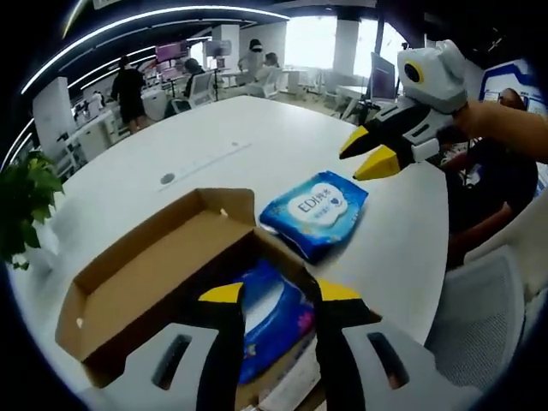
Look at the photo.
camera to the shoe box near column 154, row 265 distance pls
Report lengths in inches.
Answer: 7.2
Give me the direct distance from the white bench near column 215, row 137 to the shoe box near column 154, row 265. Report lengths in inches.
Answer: 17.9
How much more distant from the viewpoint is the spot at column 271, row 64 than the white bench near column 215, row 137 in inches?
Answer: 64.8
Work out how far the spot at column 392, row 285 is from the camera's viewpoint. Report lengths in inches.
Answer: 8.5
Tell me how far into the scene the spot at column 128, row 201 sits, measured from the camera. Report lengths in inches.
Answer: 12.4
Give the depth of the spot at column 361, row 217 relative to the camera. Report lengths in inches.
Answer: 12.3
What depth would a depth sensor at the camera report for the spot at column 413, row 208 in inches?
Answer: 13.2
